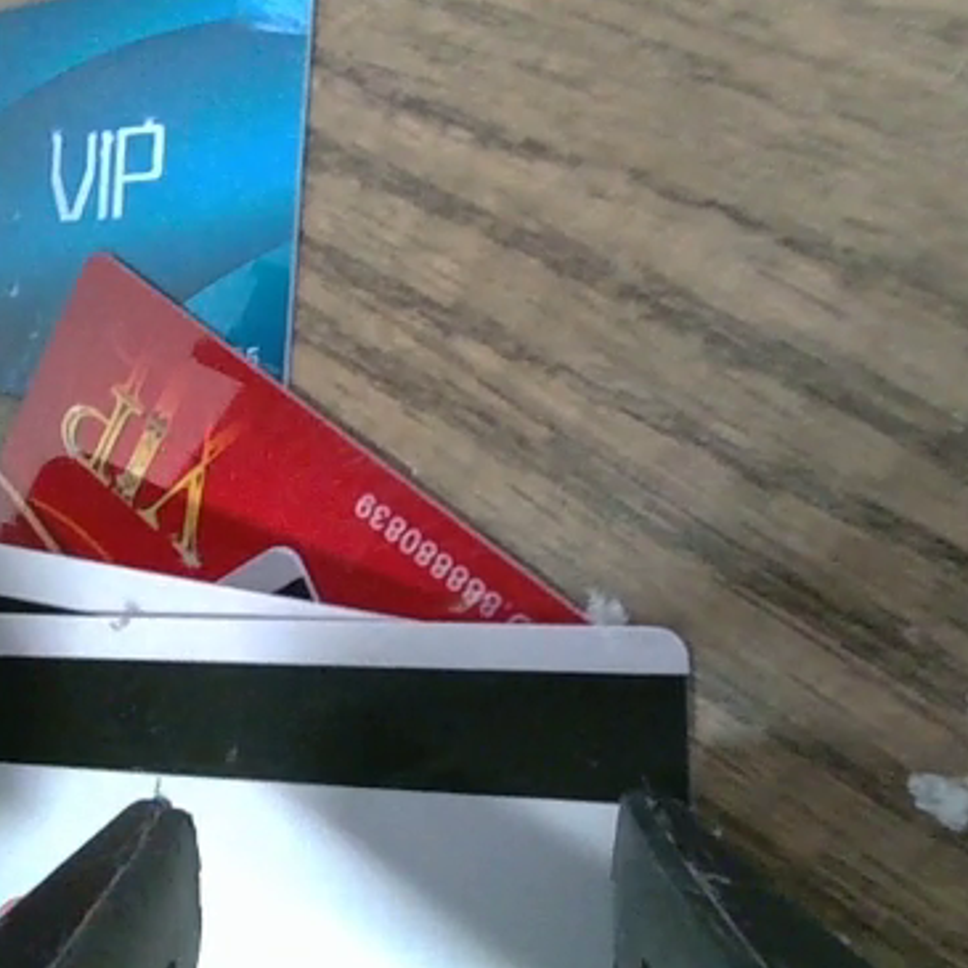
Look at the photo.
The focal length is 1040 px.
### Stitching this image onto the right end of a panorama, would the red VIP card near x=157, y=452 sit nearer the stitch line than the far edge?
yes

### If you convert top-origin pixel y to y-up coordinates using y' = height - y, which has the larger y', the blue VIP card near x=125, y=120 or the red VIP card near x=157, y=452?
the blue VIP card

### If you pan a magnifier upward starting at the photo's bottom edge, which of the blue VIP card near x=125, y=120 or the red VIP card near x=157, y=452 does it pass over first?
the red VIP card

